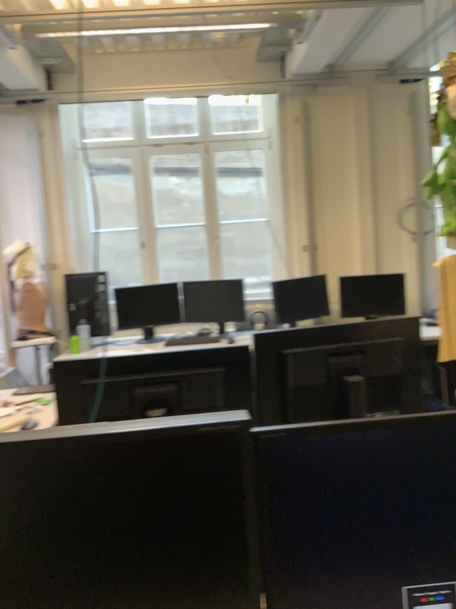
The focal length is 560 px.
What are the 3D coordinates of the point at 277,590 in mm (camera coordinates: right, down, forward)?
(81, 467, 928)

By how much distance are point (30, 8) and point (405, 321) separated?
2677 mm

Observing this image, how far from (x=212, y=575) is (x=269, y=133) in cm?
449

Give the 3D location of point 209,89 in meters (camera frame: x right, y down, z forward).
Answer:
(-0.15, -1.79, 4.63)

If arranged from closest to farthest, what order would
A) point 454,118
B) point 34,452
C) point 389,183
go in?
point 34,452 → point 454,118 → point 389,183

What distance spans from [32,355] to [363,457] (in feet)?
13.0

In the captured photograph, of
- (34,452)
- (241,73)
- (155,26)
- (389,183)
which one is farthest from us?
(389,183)

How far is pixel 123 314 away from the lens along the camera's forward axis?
4788 mm

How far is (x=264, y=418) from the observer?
1.62 metres

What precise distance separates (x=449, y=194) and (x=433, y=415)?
823 mm

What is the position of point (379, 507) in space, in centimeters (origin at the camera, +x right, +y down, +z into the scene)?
(25, 33, 93)

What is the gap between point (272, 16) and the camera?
10.6 feet

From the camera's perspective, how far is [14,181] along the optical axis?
15.2ft

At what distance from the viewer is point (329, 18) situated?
11.1 ft

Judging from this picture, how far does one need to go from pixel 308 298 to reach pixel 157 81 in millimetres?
2193

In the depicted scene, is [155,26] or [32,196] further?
[32,196]

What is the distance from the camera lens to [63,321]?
4.69m

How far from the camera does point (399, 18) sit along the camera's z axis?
3.62 m

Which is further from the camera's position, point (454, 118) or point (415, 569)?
point (454, 118)

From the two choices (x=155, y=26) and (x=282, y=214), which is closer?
(x=155, y=26)

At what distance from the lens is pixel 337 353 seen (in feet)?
5.46

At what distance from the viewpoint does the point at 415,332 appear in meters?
1.71

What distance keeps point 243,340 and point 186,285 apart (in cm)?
323
